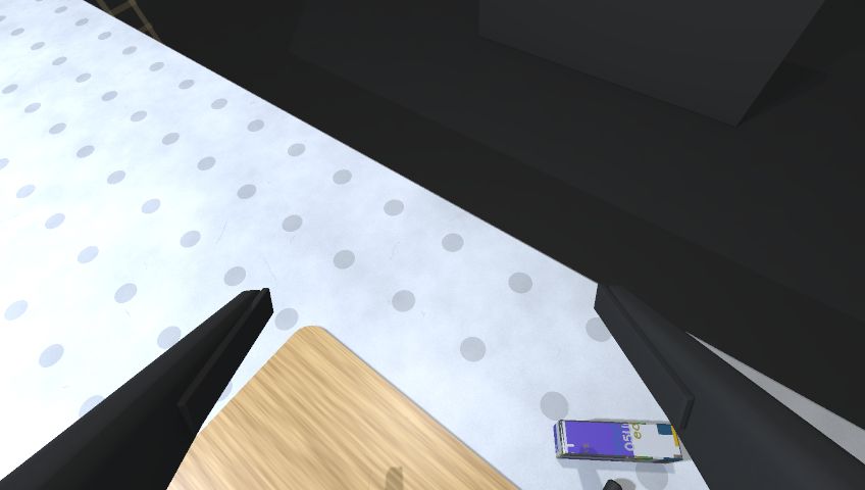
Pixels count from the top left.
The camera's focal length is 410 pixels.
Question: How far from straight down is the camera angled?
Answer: 32 deg

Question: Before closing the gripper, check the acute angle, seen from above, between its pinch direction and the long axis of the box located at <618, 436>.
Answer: 3 deg

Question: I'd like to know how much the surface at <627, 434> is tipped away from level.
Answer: 0 deg

